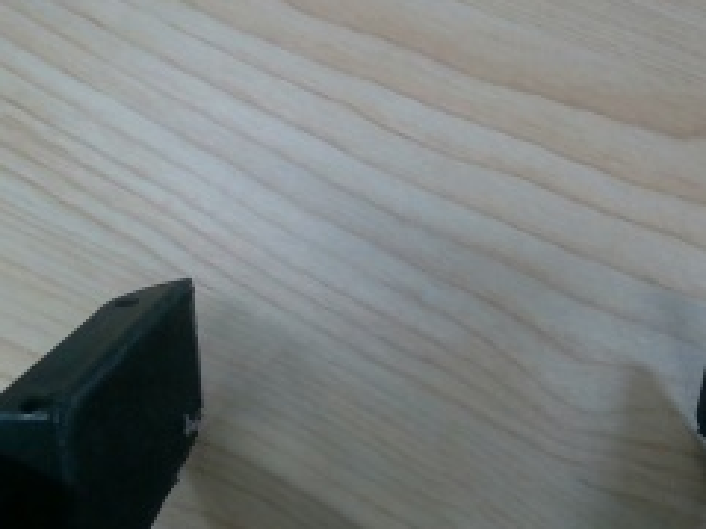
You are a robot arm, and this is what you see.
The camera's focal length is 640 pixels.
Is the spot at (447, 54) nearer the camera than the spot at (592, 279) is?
no
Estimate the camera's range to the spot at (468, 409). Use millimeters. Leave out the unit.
105
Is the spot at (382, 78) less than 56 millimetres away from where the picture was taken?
no
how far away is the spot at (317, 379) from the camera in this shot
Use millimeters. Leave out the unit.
108
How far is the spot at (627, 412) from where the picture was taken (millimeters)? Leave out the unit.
104
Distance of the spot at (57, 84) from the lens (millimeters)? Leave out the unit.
139
